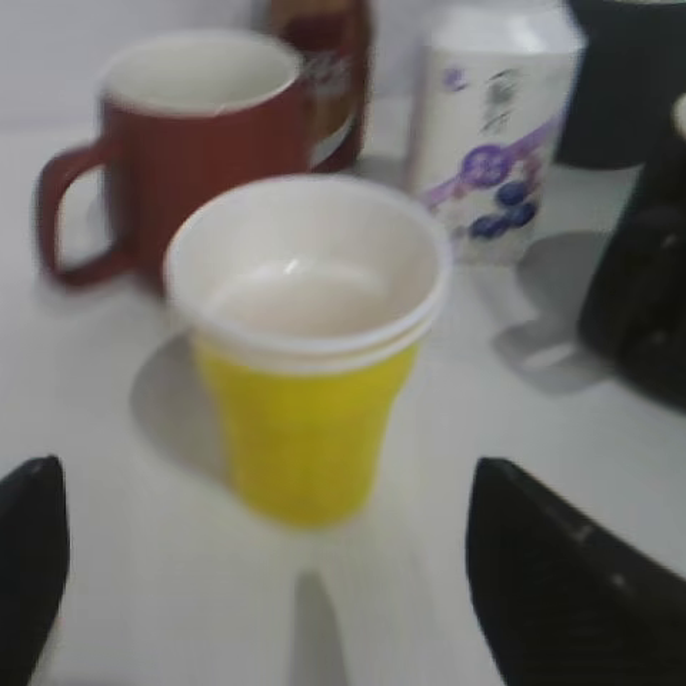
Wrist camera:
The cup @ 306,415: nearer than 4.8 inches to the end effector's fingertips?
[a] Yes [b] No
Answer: [a]
